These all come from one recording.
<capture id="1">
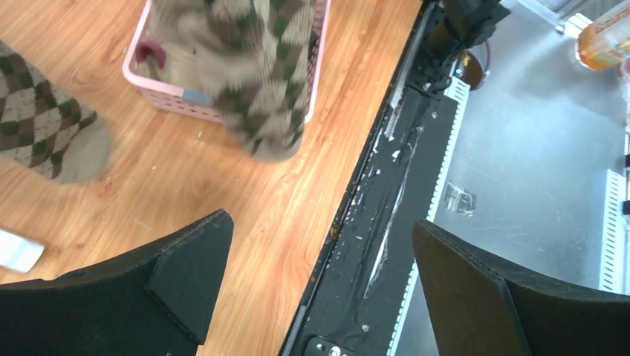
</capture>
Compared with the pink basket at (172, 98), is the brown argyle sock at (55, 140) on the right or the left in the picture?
left
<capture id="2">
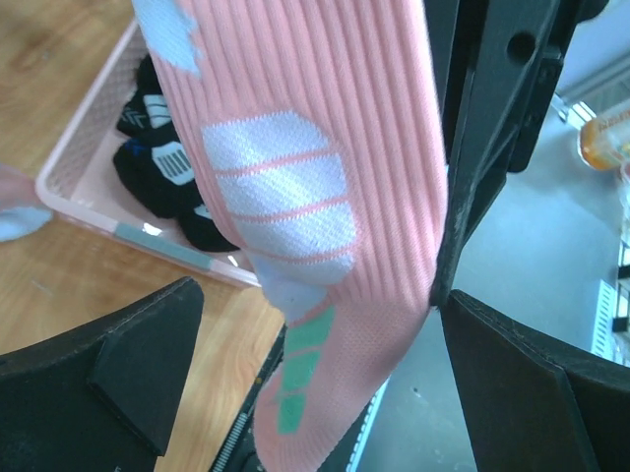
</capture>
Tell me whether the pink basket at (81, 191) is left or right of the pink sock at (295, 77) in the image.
left
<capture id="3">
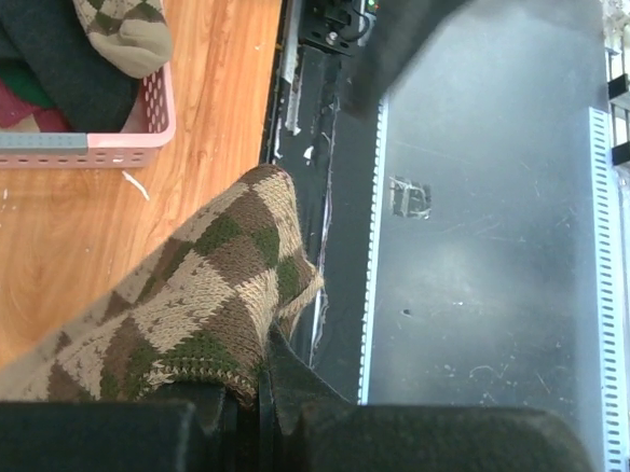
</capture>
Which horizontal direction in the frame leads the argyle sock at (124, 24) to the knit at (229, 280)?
right
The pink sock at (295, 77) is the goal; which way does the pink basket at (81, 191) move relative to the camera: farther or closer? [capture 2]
closer
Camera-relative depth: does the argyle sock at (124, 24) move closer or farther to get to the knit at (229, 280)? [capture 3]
closer
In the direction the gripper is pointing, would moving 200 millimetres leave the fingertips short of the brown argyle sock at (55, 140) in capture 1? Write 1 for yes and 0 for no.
0
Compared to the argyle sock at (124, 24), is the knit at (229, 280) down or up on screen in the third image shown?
down
